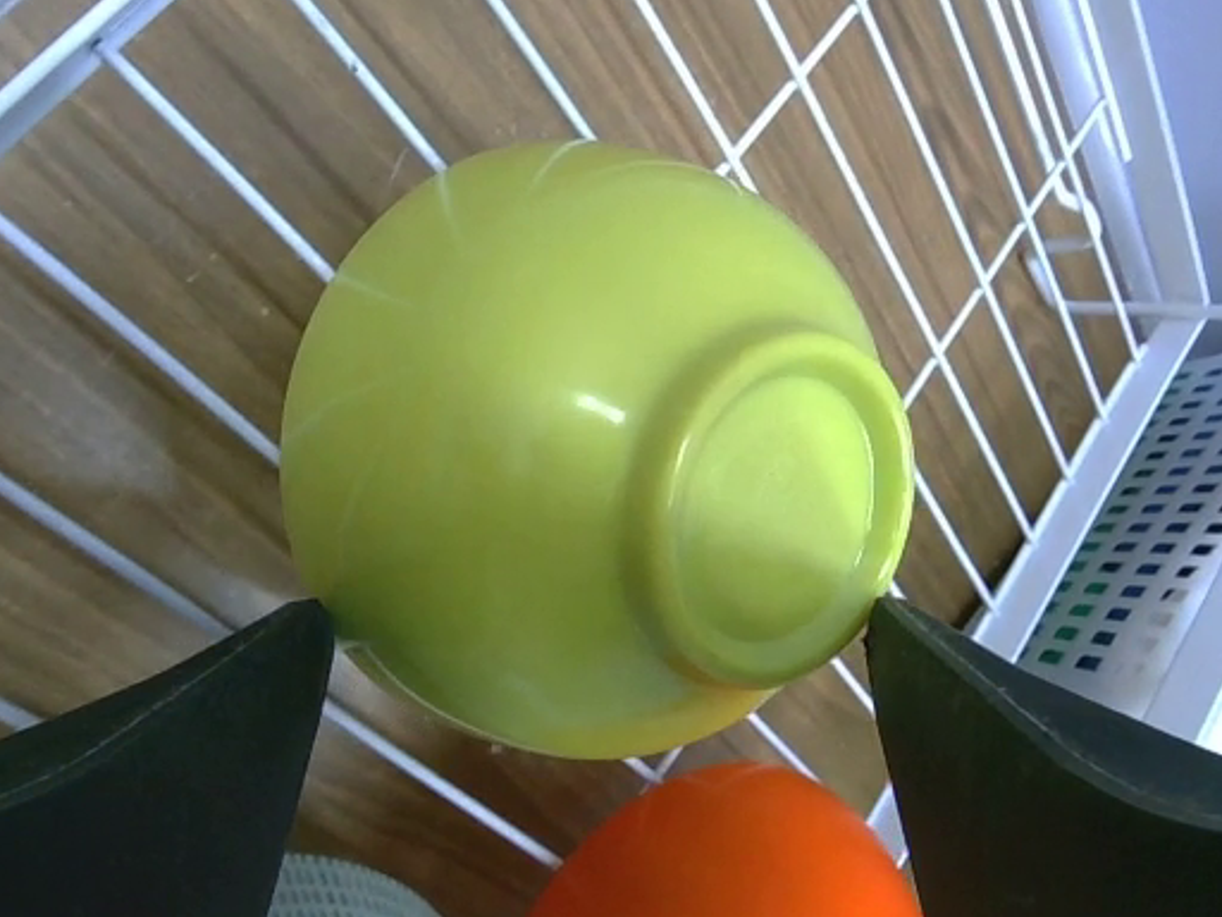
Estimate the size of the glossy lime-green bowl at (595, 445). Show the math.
Real size ≈ 9.0 cm
Opposite edges: (422, 185), (748, 713)
Size in the image = √((748 − 422)² + (713 − 185)²) = 621 px
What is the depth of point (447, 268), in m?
0.121
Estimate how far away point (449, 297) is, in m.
0.119
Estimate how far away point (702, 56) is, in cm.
24.1
